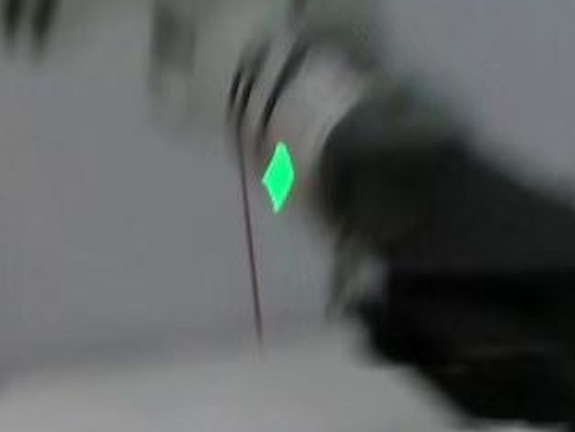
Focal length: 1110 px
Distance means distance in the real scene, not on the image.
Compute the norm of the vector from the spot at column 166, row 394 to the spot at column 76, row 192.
0.163 meters.
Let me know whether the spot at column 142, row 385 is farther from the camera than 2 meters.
No.
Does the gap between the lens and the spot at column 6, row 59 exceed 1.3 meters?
No.
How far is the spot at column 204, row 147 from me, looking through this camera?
0.797 meters.
